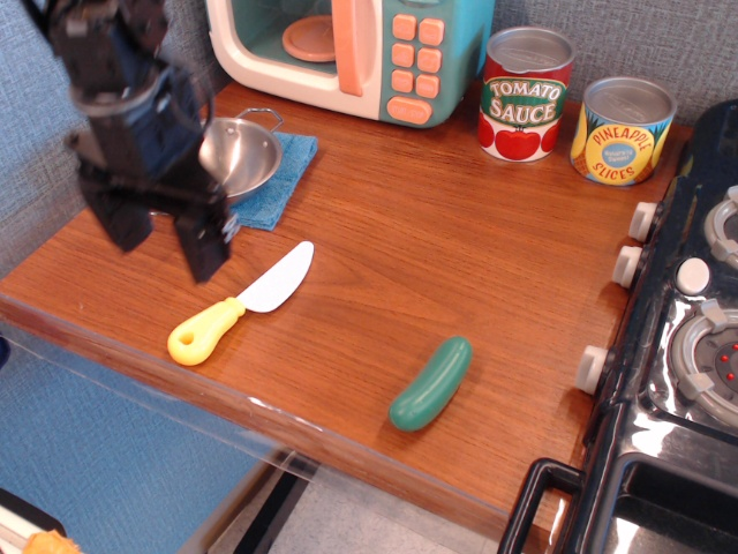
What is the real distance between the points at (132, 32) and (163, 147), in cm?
6.2
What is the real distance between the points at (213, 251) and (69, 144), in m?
0.092
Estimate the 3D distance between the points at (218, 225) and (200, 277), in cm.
4.2
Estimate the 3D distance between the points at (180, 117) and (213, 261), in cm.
8.0
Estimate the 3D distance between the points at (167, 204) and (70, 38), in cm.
9.3
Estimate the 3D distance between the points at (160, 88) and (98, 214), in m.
0.092
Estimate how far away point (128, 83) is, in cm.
30.9
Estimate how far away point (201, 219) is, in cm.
34.6
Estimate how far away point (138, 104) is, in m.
0.314
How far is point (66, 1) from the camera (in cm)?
30.6
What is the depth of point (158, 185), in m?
0.341
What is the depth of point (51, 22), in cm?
29.3
